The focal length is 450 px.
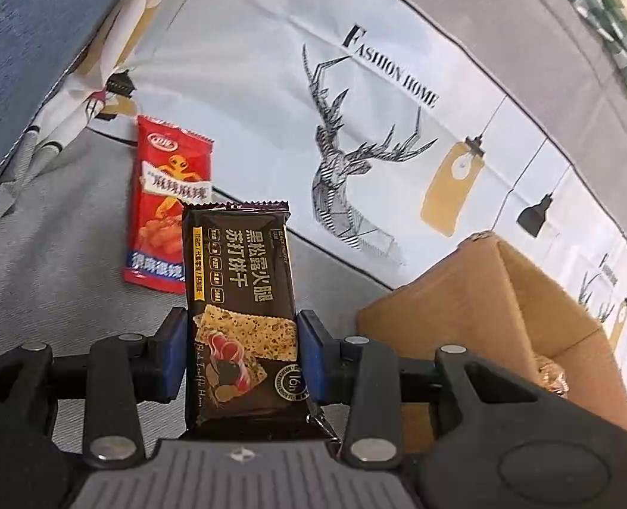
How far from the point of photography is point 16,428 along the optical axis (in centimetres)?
5.7

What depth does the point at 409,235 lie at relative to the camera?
49.8 cm

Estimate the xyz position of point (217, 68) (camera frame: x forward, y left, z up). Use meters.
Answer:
(0.374, 0.086, 0.171)

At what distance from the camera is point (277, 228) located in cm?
15.9

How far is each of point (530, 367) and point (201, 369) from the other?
7.11 inches

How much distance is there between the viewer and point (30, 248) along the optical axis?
0.20m

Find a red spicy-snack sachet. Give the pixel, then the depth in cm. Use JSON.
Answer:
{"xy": [166, 208], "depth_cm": 27.0}

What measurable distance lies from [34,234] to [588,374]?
0.53m

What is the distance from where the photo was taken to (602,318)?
743 millimetres

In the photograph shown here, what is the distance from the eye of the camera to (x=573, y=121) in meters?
0.53

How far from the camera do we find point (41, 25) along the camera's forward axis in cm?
13.8

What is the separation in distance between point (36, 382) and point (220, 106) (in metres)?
0.35

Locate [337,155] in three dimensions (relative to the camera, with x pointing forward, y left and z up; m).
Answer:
(0.454, -0.027, 0.103)

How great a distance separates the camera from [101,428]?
0.06 metres

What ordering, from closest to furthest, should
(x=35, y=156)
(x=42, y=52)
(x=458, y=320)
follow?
(x=42, y=52), (x=35, y=156), (x=458, y=320)

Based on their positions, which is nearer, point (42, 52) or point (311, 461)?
point (311, 461)

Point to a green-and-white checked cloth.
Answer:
(615, 12)

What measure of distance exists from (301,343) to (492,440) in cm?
7.8

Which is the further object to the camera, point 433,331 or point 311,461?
point 433,331
